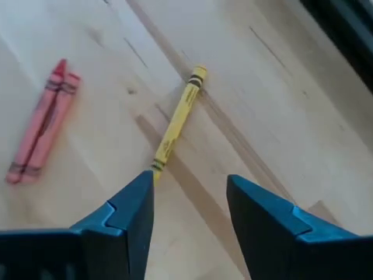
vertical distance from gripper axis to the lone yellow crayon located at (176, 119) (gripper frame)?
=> Up by 9 mm
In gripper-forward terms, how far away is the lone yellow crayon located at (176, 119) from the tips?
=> 68 mm
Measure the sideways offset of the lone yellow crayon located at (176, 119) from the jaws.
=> Left by 8 mm
